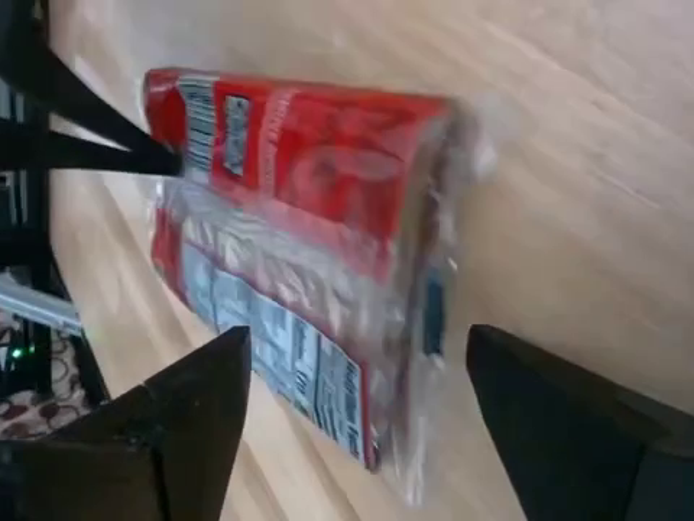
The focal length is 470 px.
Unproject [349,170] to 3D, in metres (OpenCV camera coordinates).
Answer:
(0.000, -0.023, 0.117)

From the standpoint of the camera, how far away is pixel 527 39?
0.089 metres

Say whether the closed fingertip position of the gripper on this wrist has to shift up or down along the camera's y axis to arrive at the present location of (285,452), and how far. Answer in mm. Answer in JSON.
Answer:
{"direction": "down", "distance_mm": 54}

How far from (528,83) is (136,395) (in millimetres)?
88

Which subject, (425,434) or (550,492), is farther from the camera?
(425,434)

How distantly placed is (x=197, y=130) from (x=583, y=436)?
154 millimetres

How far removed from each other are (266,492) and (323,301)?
4.30 inches

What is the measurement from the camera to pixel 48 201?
1.350 ft

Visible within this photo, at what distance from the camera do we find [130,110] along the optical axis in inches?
9.08

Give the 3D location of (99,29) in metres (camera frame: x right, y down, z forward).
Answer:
(-0.134, -0.124, 0.242)

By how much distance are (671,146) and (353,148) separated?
0.207ft

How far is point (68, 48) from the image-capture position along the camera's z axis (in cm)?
28.8

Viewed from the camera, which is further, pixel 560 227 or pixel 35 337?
pixel 35 337

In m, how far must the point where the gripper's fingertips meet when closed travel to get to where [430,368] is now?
0.022

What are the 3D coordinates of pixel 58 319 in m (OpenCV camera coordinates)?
(-0.264, 0.054, 0.408)

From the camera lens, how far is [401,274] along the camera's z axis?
4.46 inches

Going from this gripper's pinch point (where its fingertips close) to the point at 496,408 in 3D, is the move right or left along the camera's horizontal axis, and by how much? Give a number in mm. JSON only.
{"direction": "right", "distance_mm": 27}

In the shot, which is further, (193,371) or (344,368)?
(344,368)

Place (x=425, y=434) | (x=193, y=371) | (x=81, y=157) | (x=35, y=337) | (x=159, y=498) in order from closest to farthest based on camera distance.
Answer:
(x=159, y=498) → (x=193, y=371) → (x=425, y=434) → (x=81, y=157) → (x=35, y=337)

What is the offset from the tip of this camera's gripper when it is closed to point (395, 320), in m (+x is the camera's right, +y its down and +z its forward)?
(0.009, -0.004, 0.008)

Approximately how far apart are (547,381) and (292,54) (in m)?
0.110

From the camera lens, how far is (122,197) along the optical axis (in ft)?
0.856

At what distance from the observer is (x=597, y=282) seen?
0.088 metres

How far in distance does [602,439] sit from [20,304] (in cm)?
47.4

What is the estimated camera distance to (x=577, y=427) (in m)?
0.071

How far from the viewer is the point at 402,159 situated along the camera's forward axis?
10.5cm

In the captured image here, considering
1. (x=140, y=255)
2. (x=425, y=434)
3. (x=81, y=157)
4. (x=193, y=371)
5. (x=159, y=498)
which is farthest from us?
(x=140, y=255)
